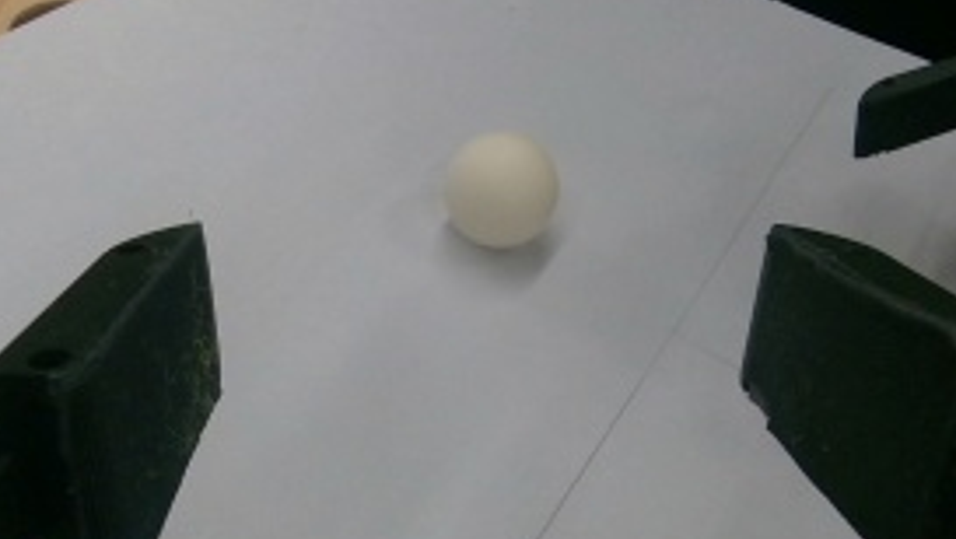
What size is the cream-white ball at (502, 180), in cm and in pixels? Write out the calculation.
Actual size: about 3.7 cm
Edges: (502, 134), (502, 246)
Size in the image = 246 - 134 = 112 px
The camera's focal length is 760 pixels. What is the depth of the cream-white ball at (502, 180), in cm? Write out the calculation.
Depth = focal length * actual size / size in the image = 760 * 3.7 / 112 = 25.1 cm
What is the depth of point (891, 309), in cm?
8.3
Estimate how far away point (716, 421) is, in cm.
24.4
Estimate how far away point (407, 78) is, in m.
0.335
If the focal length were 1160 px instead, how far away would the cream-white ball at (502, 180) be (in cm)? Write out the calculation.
Depth = focal length * actual size / size in the image = 1160 * 3.7 / 112 = 38.3 cm
